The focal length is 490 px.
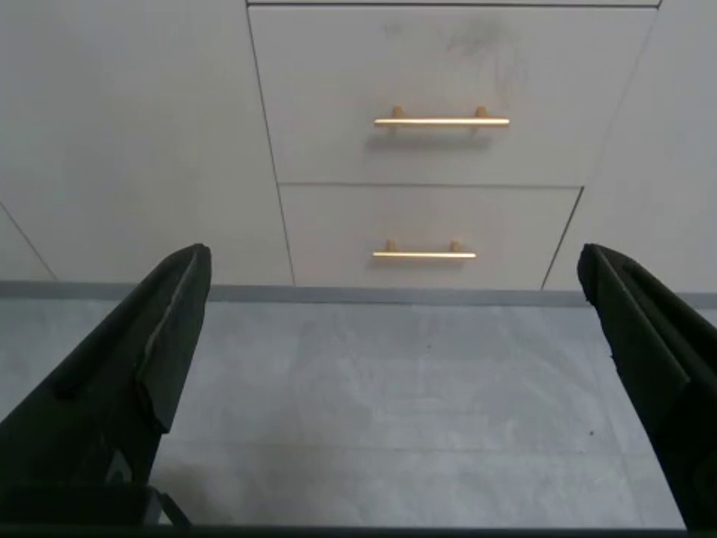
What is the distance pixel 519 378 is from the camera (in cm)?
74.3

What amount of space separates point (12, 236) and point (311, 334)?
0.485 meters

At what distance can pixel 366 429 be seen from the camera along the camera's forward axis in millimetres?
708

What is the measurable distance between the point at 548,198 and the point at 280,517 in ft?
1.862

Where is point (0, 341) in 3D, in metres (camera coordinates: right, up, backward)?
(-0.613, -0.124, -0.835)

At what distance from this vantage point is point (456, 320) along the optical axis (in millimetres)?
813

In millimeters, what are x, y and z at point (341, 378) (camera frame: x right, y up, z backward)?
(-27, -171, -762)

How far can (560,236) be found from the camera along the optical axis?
0.730 m

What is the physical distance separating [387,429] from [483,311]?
25.9 cm

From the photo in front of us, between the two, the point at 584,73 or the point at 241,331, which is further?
the point at 241,331

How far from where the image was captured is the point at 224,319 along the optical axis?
849 mm

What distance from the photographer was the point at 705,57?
0.506 meters

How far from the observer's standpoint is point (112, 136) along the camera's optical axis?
0.604m

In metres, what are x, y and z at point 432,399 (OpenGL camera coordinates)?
(0.111, -0.195, -0.730)

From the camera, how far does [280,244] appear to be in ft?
2.481

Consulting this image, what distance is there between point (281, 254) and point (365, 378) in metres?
0.235

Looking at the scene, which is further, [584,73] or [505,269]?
[505,269]

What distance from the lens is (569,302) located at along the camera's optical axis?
2.749 feet

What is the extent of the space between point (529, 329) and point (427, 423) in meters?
0.235

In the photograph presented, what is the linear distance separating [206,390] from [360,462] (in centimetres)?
26.6
